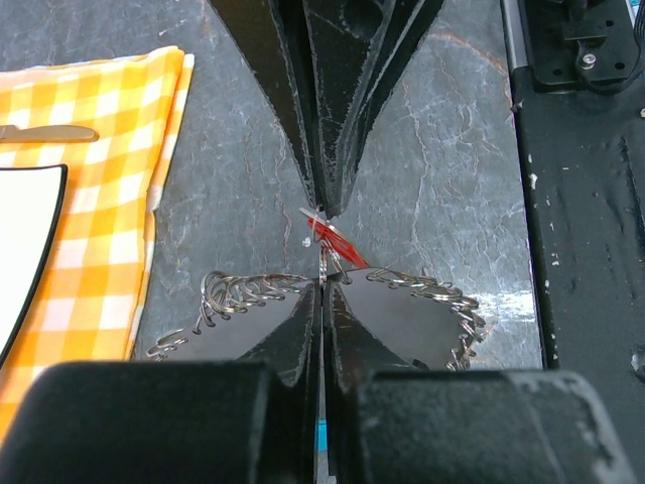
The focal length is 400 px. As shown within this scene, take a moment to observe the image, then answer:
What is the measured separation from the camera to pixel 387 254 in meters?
0.271

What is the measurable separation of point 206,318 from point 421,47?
0.280 m

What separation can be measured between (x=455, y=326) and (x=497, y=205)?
0.141 metres

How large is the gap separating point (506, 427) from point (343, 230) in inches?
10.02

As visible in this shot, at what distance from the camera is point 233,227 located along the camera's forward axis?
303mm

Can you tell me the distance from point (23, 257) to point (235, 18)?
324 millimetres

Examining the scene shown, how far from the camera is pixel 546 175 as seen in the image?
26.7 centimetres

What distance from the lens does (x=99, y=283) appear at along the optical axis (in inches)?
11.81

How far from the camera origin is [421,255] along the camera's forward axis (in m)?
0.266

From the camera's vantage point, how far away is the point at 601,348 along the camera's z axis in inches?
8.89

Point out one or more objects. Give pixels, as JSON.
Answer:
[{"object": "keyring", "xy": [242, 292]}, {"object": "key", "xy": [332, 238]}]

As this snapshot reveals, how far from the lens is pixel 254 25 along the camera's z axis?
84 mm

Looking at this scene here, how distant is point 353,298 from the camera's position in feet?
0.500

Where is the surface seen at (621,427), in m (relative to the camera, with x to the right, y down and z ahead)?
(0.158, 0.099, 0.211)

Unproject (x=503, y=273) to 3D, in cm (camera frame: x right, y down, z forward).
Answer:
(11.2, 2.0, 25.2)

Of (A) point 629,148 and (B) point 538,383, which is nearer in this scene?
(B) point 538,383

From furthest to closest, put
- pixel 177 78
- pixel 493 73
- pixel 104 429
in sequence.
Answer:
pixel 177 78 → pixel 493 73 → pixel 104 429

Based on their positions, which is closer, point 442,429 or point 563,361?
point 442,429
